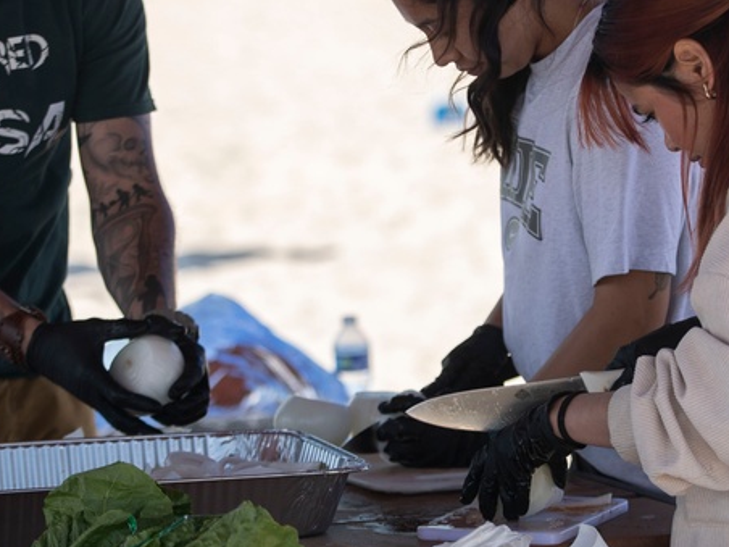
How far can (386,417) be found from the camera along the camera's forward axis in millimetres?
2832

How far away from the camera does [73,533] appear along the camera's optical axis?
198 centimetres

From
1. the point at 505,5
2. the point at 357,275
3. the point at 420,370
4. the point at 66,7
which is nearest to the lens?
the point at 505,5

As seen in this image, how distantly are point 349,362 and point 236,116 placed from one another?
692 centimetres

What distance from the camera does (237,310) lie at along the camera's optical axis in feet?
13.1

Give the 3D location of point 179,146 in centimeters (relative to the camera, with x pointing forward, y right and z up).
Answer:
(1011, -108, 75)

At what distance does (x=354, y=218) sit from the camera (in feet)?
28.3

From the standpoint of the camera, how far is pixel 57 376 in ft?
8.35

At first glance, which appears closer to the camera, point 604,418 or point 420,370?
point 604,418

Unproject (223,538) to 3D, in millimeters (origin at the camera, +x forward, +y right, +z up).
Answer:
(1866, -150, -283)

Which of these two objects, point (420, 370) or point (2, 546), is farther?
point (420, 370)

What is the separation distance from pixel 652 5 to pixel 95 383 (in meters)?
0.98

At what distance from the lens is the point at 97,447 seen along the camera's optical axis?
2531 mm

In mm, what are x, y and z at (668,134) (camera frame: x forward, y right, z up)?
(2088, 372, 170)

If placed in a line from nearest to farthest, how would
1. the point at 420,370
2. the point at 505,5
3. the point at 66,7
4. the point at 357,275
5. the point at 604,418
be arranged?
the point at 604,418
the point at 505,5
the point at 66,7
the point at 420,370
the point at 357,275

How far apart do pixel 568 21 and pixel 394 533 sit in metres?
0.80

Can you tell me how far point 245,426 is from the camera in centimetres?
299

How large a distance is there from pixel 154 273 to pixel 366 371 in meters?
1.02

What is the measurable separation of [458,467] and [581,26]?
0.70 meters

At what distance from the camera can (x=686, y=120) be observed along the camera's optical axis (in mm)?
2046

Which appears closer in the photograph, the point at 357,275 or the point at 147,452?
the point at 147,452

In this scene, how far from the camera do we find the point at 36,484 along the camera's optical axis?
2.38 meters

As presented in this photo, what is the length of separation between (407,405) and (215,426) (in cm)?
41
